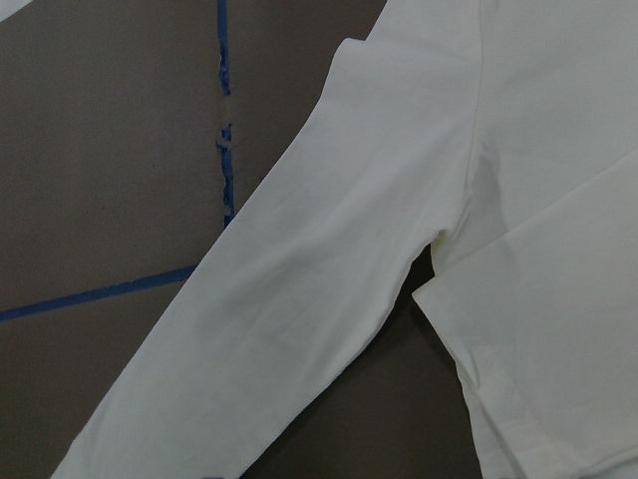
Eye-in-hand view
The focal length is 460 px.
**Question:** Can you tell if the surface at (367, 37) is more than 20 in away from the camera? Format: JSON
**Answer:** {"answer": false}

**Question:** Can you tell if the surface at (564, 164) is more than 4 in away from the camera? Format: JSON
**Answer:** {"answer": true}

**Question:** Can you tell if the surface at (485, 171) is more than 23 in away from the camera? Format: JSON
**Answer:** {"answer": false}

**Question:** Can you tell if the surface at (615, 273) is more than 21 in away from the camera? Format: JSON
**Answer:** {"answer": false}

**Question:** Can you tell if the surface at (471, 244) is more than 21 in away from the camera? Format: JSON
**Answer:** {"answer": false}

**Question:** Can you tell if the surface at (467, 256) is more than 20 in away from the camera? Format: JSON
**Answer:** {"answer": false}

